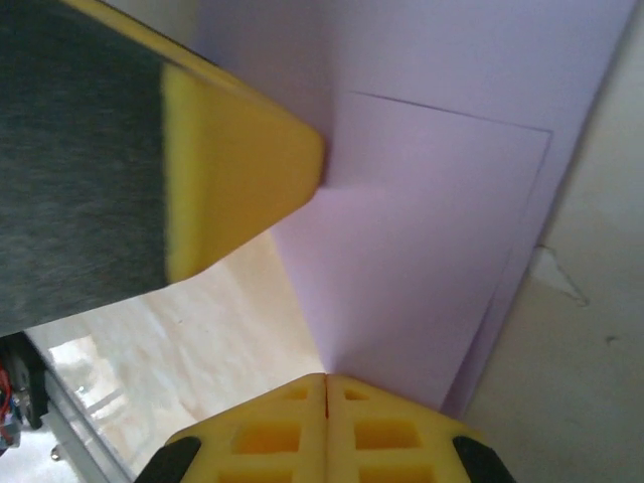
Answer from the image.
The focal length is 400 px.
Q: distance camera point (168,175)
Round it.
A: 0.06 metres.
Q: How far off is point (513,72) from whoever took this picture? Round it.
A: 0.06 metres.
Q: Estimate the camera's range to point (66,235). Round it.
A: 0.06 metres.
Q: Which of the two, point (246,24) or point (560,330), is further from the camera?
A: Point (246,24).
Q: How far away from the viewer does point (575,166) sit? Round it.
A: 0.06 metres.
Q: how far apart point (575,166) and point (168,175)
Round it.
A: 0.06 metres.
